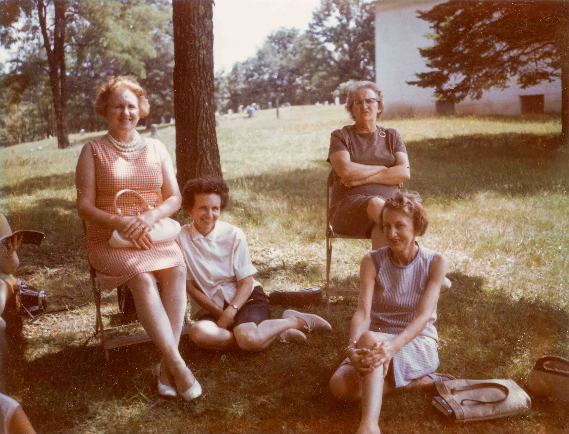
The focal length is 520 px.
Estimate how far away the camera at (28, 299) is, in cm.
393.8
